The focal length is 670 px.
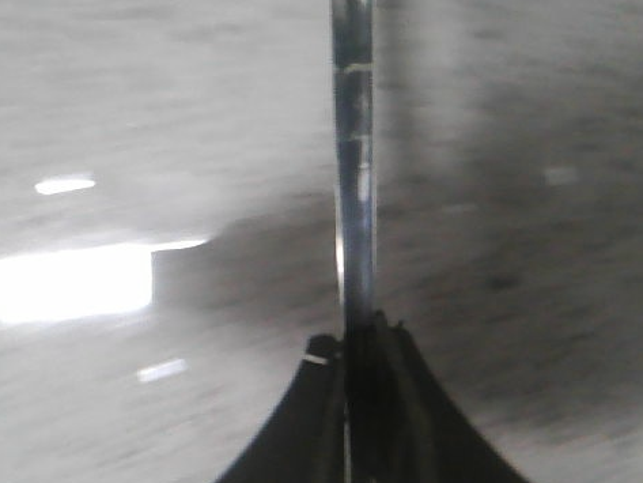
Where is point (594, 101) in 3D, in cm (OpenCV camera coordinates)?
(5.2, -2.7, 12.4)

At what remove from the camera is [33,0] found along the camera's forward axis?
0.127 meters

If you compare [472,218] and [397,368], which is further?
[472,218]

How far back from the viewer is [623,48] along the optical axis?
4.78 inches

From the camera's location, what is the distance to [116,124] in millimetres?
132

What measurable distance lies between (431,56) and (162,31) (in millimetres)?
51

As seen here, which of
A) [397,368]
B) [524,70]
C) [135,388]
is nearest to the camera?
[397,368]

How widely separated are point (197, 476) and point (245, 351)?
3.1cm

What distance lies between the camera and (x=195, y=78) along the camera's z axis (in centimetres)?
12.9

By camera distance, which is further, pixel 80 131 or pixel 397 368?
pixel 80 131

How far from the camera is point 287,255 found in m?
0.136

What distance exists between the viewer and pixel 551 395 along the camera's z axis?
0.139 metres

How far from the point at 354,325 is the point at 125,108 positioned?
61 millimetres

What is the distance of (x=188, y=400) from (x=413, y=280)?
2.13 inches

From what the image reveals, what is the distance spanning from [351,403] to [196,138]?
0.202 feet

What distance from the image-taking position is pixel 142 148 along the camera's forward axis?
5.23 inches

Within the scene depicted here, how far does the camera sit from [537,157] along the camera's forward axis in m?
0.128

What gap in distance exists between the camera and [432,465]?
0.075 m

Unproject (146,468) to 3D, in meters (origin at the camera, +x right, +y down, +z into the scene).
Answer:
(-0.038, 0.049, 0.150)

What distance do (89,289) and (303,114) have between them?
0.057 meters

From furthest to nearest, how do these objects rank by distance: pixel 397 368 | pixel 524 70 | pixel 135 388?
1. pixel 135 388
2. pixel 524 70
3. pixel 397 368

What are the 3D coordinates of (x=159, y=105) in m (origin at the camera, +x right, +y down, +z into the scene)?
(-0.031, -0.026, 0.131)

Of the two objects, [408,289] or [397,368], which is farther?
[408,289]
